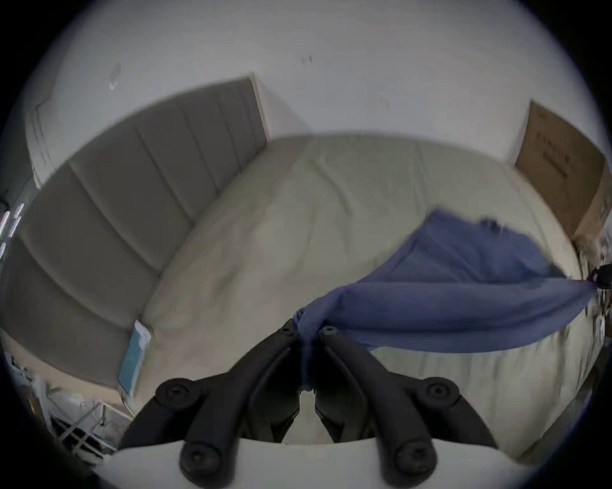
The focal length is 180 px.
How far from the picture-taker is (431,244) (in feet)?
0.814

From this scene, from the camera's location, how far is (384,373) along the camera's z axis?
0.178 feet

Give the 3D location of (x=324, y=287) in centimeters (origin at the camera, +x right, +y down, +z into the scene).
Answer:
(2.5, 6.1, 25.5)

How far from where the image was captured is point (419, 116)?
1.984 feet

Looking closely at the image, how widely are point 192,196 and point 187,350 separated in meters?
0.394

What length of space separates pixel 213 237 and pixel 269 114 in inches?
29.87

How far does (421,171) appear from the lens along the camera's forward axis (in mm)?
411

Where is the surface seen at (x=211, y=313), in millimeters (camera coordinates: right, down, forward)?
(-151, 109, 250)

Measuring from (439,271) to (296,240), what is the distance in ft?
0.774

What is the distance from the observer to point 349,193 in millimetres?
380

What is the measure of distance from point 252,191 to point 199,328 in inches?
13.59

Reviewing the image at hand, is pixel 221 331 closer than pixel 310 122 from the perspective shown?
Yes

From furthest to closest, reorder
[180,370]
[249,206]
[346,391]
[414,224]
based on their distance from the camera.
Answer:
[249,206] > [414,224] > [180,370] > [346,391]

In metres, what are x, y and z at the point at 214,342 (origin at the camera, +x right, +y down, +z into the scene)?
(-0.135, 0.143, 0.221)

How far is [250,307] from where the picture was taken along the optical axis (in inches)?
9.89

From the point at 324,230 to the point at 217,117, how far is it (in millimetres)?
533

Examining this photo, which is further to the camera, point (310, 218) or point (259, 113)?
point (259, 113)

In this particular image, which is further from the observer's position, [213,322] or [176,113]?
[176,113]

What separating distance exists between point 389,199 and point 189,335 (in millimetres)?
456

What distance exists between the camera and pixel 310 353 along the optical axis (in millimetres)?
91

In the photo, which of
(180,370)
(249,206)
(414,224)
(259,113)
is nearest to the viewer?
(180,370)

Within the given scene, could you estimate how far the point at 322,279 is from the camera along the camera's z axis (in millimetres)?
263

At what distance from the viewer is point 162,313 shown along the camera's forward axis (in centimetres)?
25.7
